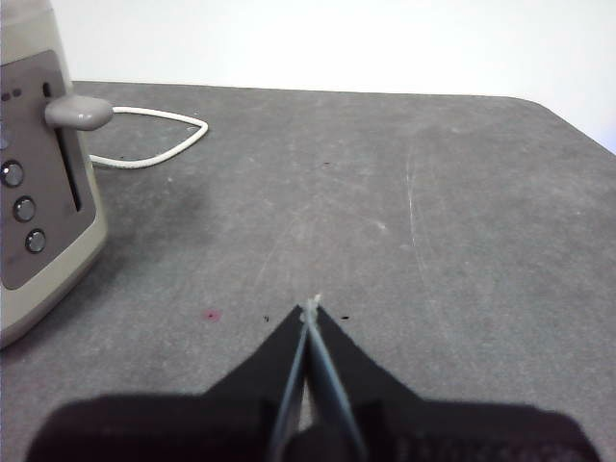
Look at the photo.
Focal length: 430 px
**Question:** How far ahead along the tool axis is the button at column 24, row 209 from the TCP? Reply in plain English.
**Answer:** The along-axis distance from the fingertips to the button at column 24, row 209 works out to 102 millimetres.

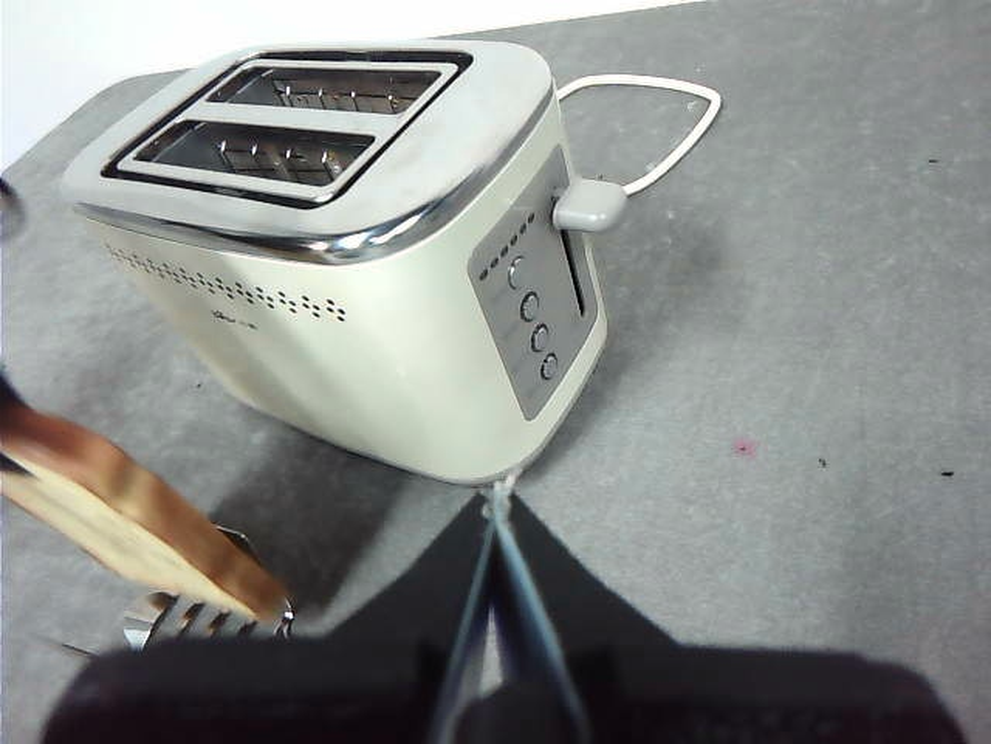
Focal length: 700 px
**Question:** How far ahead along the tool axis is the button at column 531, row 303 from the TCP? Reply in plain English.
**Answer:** The along-axis distance from the fingertips to the button at column 531, row 303 works out to 189 millimetres.

